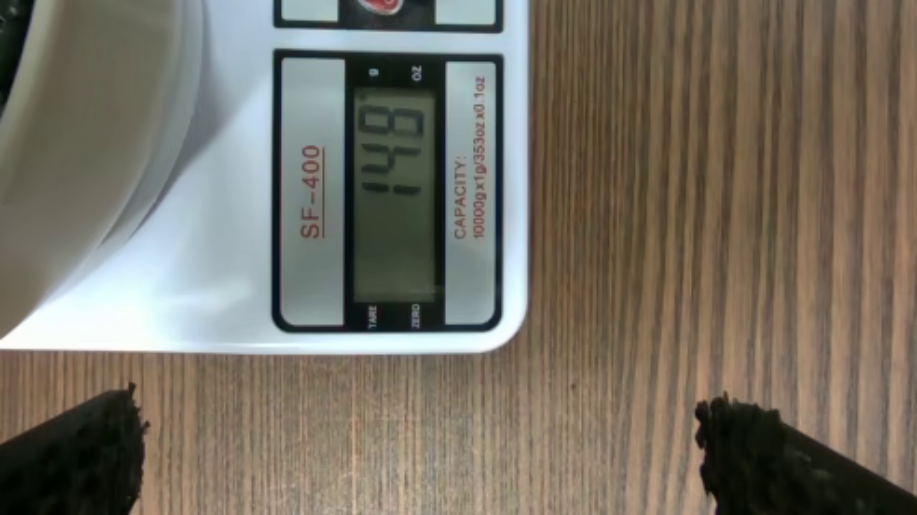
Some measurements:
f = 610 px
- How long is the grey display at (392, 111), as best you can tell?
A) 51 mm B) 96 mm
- A)
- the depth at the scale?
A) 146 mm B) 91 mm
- A)
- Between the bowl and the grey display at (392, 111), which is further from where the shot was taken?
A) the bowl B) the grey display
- B)
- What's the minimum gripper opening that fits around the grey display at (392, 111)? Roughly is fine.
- 20 mm
